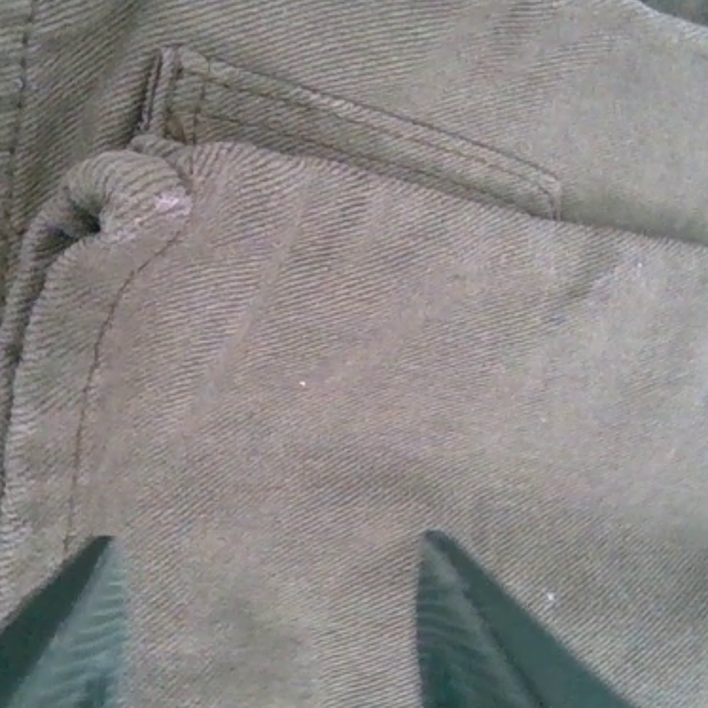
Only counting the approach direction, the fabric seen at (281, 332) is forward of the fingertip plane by 0.073m.
